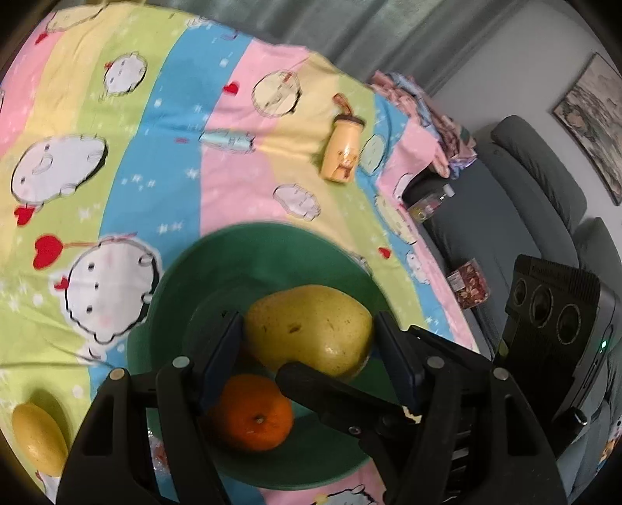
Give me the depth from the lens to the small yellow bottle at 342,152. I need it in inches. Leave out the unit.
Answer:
16.7
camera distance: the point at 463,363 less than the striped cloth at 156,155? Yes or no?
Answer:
Yes
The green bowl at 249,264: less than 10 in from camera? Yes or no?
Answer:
Yes
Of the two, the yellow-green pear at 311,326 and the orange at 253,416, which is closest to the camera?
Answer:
yellow-green pear
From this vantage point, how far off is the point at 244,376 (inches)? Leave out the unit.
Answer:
5.9
